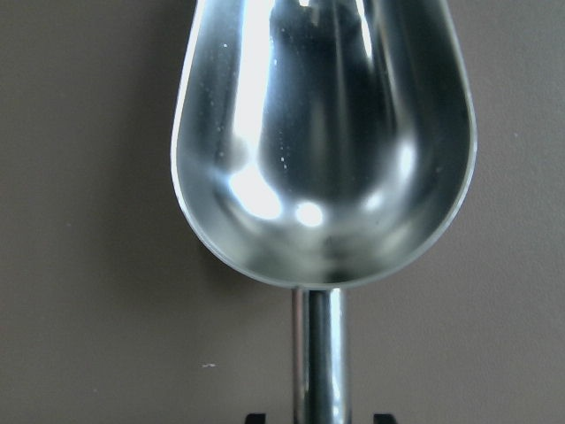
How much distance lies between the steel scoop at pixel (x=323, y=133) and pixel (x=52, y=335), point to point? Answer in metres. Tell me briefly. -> ~0.160 meters
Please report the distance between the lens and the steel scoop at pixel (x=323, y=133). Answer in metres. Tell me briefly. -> About 0.143 meters.
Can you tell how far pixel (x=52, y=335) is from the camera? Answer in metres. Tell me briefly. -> Somewhere near 0.196 meters.
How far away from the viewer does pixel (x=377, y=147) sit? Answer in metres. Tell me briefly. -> 0.139 meters.
